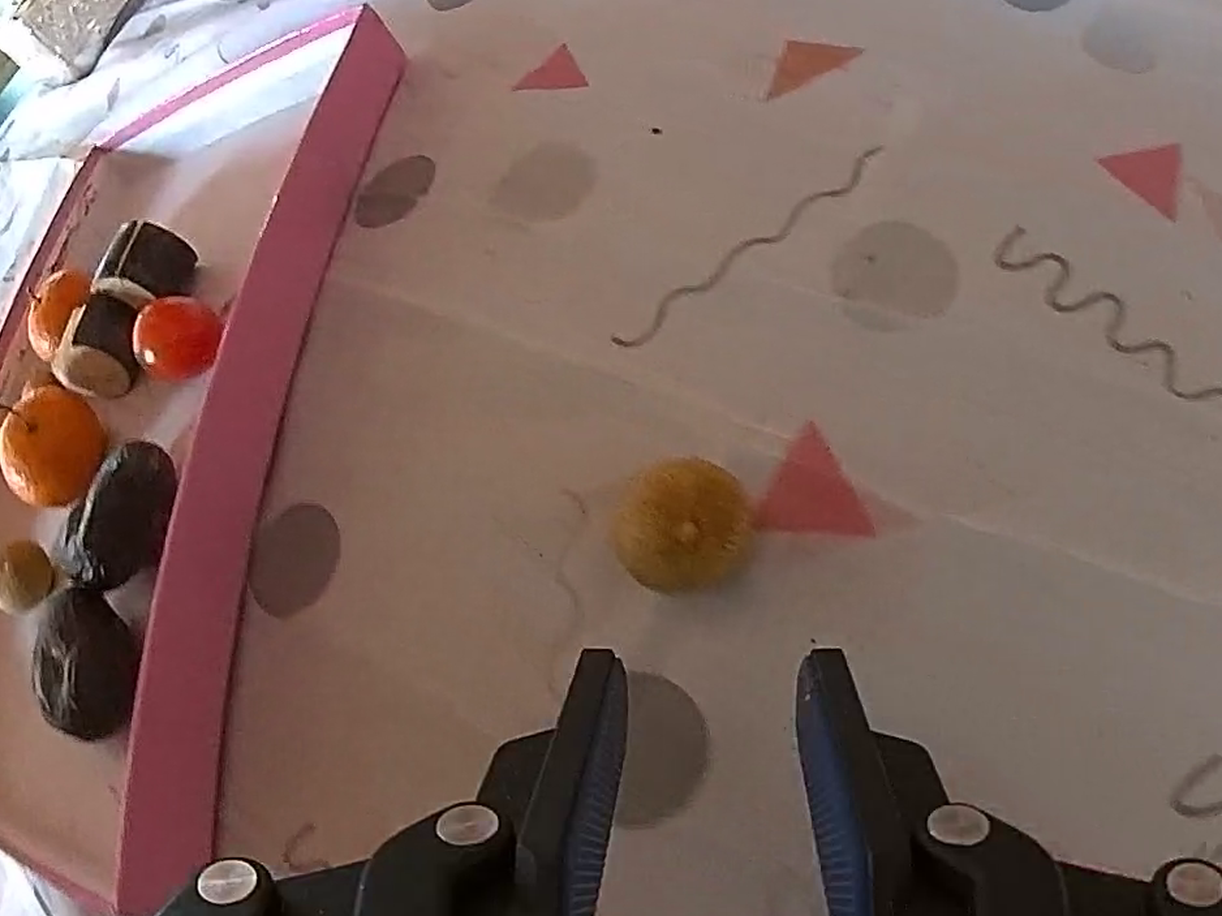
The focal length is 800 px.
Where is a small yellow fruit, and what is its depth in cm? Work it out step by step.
Location: (684, 524)
Opposite edges: (611, 525), (753, 525)
Span in the image = 753 - 611 = 142 px
Actual span ≈ 2.7 cm
Distance from the camera = focal length * actual span / span in the image = 800 * 2.7 / 142 = 15.2 cm
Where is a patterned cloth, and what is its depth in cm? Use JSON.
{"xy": [1118, 200], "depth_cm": 17.8}
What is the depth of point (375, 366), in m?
0.206
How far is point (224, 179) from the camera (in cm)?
27.0
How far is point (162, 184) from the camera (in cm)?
29.2
